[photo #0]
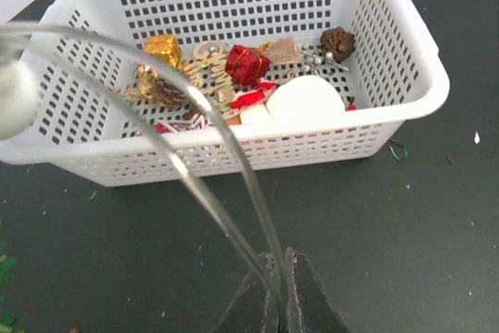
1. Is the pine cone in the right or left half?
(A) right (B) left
A
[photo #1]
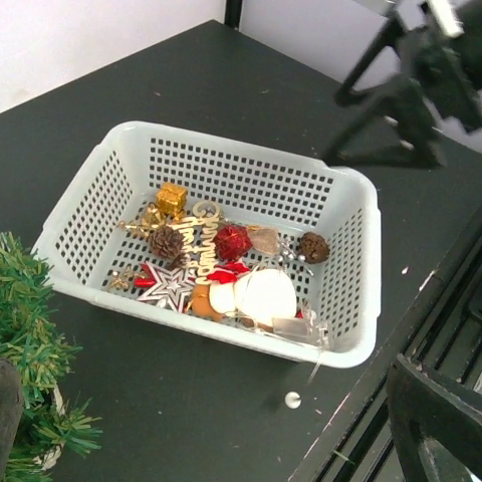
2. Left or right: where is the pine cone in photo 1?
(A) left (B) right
A
